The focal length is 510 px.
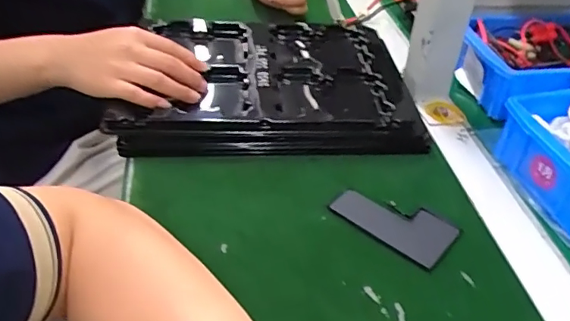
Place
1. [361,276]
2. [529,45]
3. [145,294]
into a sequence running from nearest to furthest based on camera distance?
[145,294]
[361,276]
[529,45]

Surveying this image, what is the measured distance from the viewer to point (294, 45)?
616 mm

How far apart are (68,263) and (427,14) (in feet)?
1.234

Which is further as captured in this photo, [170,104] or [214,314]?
[170,104]

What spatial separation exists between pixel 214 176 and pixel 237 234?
70 mm

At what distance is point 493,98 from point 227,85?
0.904 feet

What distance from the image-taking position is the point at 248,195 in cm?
42.6

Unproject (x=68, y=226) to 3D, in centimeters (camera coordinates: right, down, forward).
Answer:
(-12.7, 3.9, 29.9)

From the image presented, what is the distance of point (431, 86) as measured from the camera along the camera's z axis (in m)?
0.531

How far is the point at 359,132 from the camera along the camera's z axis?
46.8 cm

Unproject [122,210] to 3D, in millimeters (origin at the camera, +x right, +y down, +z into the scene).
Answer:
(-104, 32, 327)

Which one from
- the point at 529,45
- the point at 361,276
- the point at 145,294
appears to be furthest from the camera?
the point at 529,45

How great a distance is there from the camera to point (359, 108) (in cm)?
52.4

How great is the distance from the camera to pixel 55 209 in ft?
0.993

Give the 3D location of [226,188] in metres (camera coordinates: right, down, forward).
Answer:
(-0.050, 0.024, 0.434)

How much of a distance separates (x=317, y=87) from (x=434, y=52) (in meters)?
0.120

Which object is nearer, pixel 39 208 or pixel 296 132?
pixel 39 208

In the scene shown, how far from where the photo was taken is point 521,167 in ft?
1.494

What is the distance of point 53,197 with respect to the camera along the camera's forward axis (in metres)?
0.310

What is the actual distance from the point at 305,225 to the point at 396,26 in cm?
41.4

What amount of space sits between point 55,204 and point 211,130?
0.584ft

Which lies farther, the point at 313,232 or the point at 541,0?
the point at 541,0

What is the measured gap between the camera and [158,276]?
30.2cm
